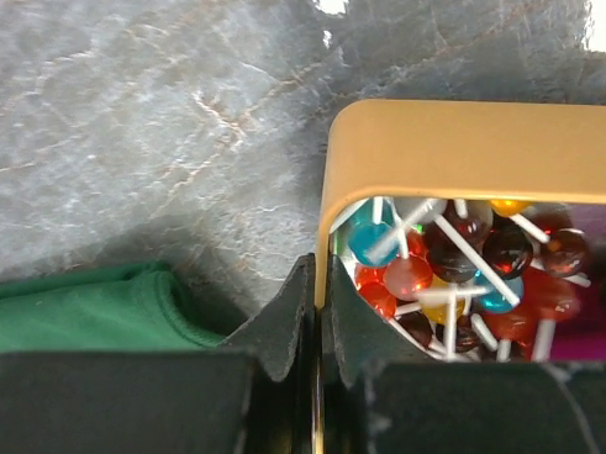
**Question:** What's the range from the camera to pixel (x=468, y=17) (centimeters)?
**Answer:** The depth is 13.1 centimeters.

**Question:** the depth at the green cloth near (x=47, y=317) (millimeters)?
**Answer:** I'd estimate 193 millimeters.

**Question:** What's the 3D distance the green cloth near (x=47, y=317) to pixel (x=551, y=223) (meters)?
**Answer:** 0.188 meters

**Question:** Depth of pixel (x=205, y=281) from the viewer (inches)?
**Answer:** It's 7.9 inches away.

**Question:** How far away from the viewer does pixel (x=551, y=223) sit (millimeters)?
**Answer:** Depth: 154 millimeters.

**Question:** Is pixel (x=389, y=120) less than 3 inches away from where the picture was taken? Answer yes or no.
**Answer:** No

